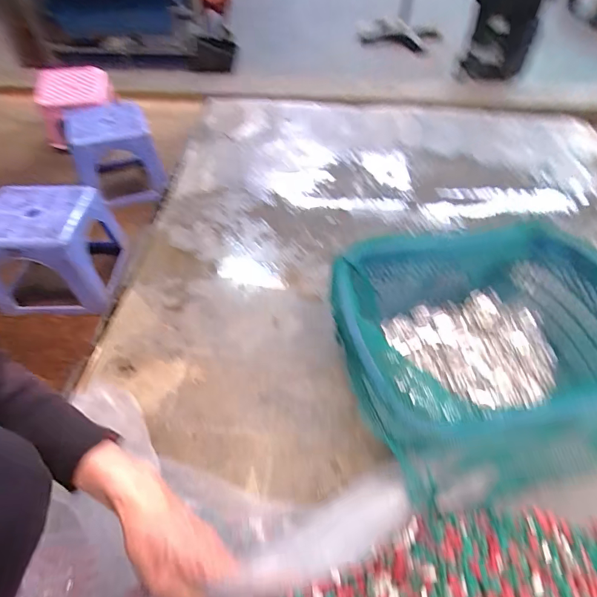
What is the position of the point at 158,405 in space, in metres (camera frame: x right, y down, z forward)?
(-0.233, 0.181, 0.624)

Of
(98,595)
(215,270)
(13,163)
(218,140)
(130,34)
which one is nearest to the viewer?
(98,595)

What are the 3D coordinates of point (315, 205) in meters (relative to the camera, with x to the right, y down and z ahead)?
(0.063, -0.335, 1.420)

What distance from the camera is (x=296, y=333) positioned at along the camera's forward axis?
2.499 ft

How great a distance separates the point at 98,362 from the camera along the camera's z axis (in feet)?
2.21

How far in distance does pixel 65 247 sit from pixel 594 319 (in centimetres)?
103.0

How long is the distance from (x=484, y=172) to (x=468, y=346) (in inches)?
34.03

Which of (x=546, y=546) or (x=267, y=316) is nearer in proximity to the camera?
(x=546, y=546)

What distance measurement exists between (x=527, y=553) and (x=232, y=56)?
7.905 feet

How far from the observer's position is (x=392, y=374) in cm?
66.6

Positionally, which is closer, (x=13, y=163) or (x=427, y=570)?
(x=427, y=570)

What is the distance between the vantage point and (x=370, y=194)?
4.541 ft

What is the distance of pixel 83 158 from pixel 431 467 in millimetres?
1358

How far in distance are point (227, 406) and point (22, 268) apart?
0.79m

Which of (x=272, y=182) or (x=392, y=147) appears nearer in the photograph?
(x=272, y=182)

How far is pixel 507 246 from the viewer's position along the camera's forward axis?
29.38 inches

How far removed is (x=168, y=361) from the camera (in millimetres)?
675

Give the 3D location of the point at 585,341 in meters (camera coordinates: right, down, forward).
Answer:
(0.510, 0.079, 0.675)

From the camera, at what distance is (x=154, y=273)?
85.6cm

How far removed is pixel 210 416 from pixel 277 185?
0.89 m

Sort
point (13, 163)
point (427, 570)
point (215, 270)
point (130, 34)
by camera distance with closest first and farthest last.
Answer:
1. point (427, 570)
2. point (215, 270)
3. point (13, 163)
4. point (130, 34)

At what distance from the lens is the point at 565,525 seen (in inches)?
20.33

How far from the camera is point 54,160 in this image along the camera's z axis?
1495mm
